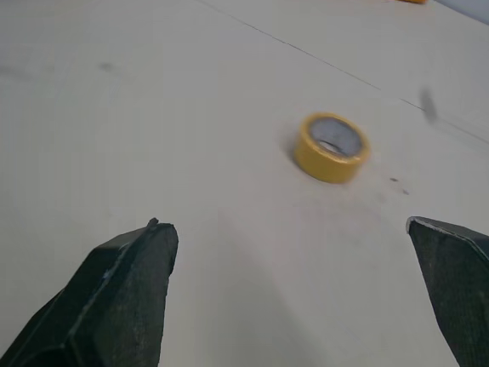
Before the grasp: does the small yellow tape roll at <332, 150> fit within a 3 in grip aperture? Answer: Yep.
depth of the small yellow tape roll at <332, 150>
Answer in inches. Answer: 8.2 in or so.
